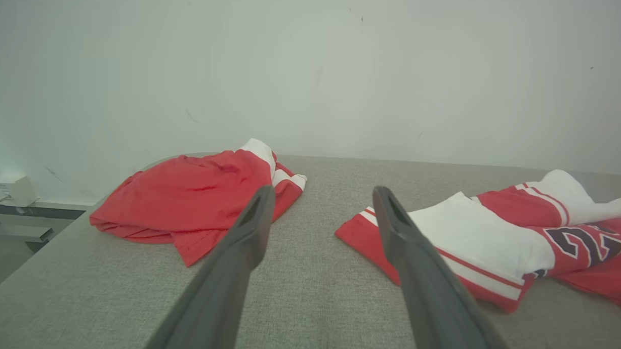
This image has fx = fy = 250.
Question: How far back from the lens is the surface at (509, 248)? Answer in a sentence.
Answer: The depth of the surface at (509, 248) is 19.6 centimetres.

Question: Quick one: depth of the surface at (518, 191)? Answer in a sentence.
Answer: The camera is separated from the surface at (518, 191) by 29.4 centimetres.

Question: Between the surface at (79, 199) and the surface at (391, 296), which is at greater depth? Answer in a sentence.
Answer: When the surface at (79, 199) and the surface at (391, 296) are compared by camera distance, the farther is the surface at (79, 199).

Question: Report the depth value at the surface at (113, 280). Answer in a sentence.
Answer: Looking through the camera, the surface at (113, 280) is about 22.4 centimetres away.

